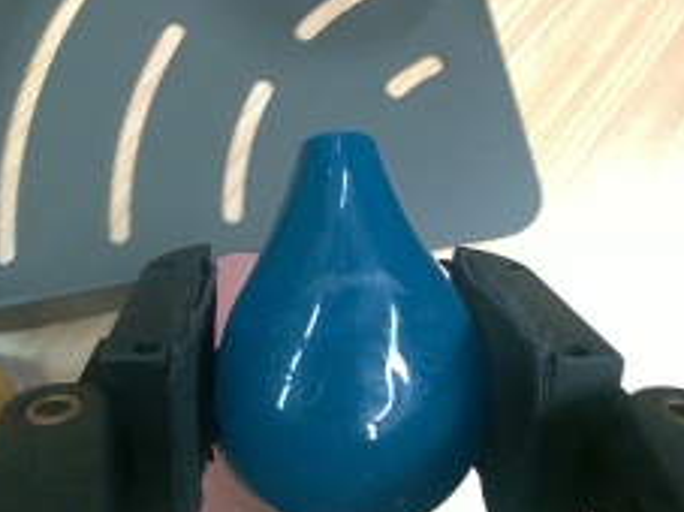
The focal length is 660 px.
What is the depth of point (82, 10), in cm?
24.6
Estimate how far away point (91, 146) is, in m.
0.237
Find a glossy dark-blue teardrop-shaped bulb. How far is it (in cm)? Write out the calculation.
Pixel: (354, 380)
Endpoints: (224, 332), (474, 332)
Apparent size = 474 − 224 = 250 px
Real size ≈ 3.5 cm
Distance = focal length × real size ÷ apparent size = 660 × 3.5 ÷ 250 = 9.2 cm
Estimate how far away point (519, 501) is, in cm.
8.0
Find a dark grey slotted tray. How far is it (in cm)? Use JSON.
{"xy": [447, 131], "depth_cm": 24.1}
